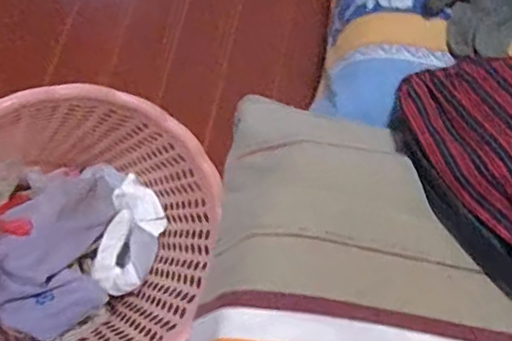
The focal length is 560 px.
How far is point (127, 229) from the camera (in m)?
0.649
